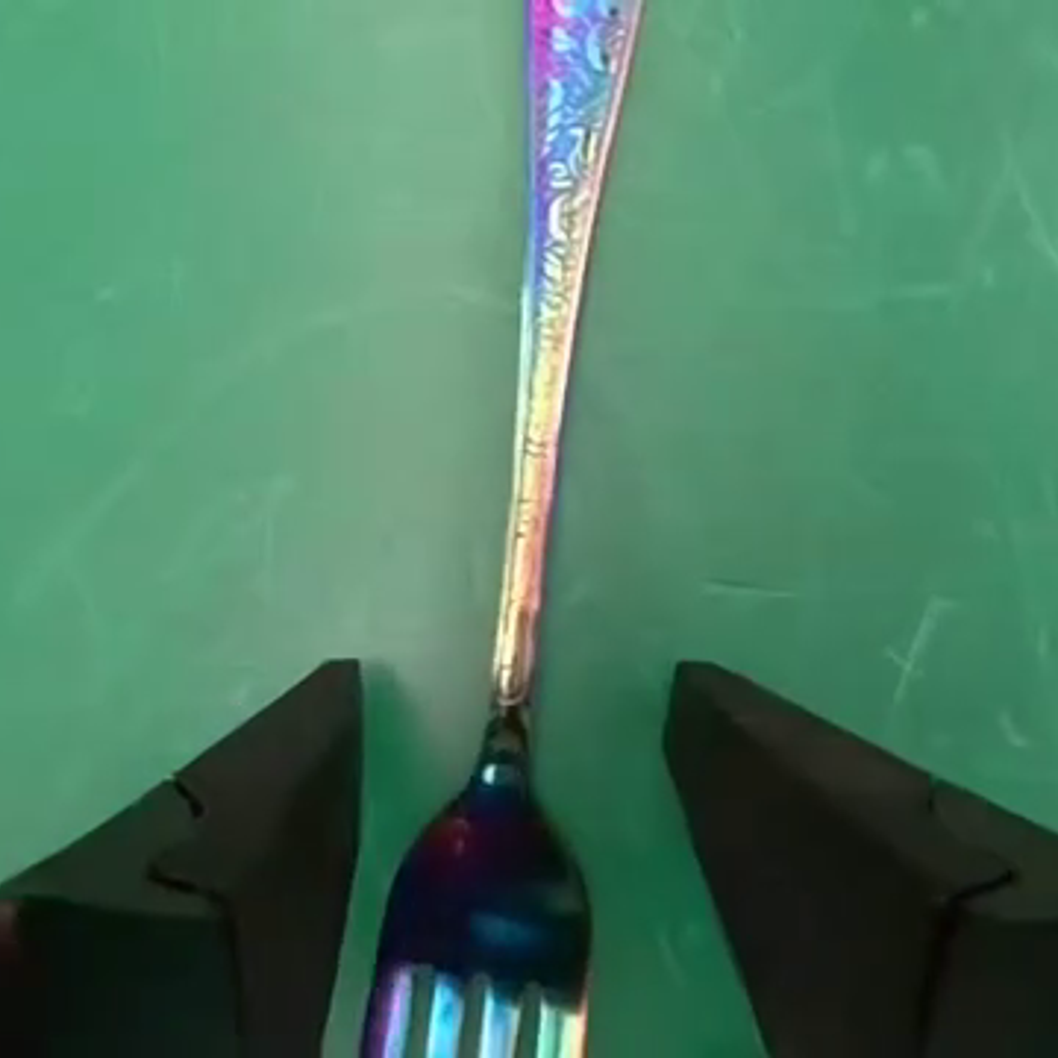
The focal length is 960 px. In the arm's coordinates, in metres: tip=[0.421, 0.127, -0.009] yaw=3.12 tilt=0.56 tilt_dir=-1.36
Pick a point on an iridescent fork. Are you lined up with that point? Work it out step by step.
Iridescent fork: pixel (551, 351)
Spot straight below the gripper: (521, 704)
Gap right in the image: about 0.005 m
Gap up in the image: about 0.038 m
Image right, in the arm's axes = (cos(yaw), sin(yaw)) = (cos(3.12), sin(3.12)) = (-1.000, 0.022)
Image up, in the arm's axes = (-sin(yaw), cos(yaw)) = (-0.022, -1.000)
Move = gap right * image right + gap up * image up = 0.005 * (-1.000, 0.022) + 0.038 * (-0.022, -1.000) = (-0.006, -0.038) m
Goal = tip + move = (0.421, 0.127) + (-0.006, -0.038) = (0.415, 0.089) m
Distance to move = sqrt((-0.006)^2 + (-0.038)^2) = 0.038 m
Lined up (within 0.02 m)? 0.038 >= 0.02, so no
